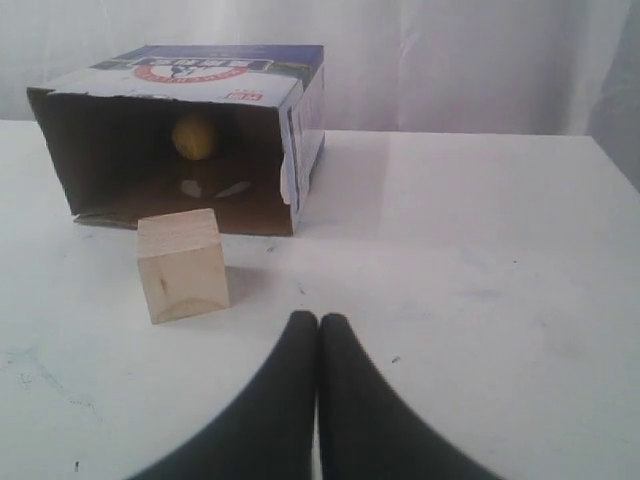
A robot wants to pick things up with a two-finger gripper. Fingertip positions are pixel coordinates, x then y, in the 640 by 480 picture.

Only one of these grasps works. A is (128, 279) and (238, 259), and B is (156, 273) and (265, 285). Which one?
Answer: A

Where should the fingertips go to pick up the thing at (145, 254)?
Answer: [[131, 272], [235, 253]]

